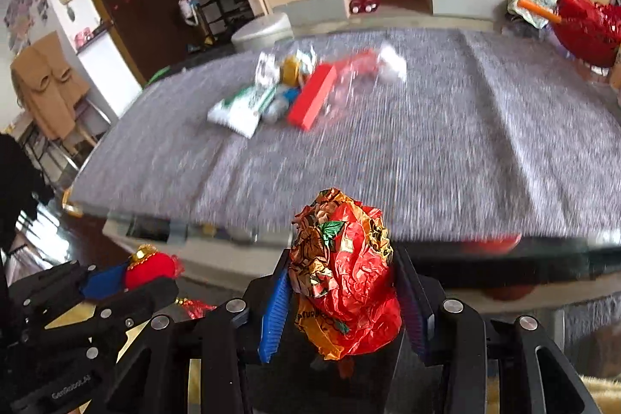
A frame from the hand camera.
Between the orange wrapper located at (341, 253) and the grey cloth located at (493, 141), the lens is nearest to the orange wrapper.
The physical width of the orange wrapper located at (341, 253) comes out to 4 centimeters.
